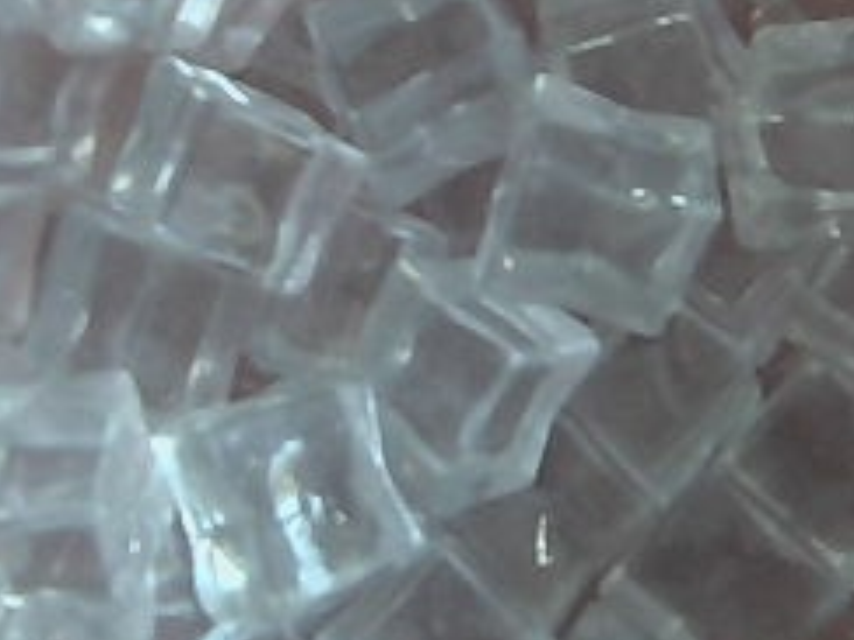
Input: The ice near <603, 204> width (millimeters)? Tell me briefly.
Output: The real-world width of the ice near <603, 204> is close to 27 mm.
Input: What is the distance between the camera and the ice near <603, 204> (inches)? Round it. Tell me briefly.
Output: The distance between the lens and the ice near <603, 204> is 8 in.
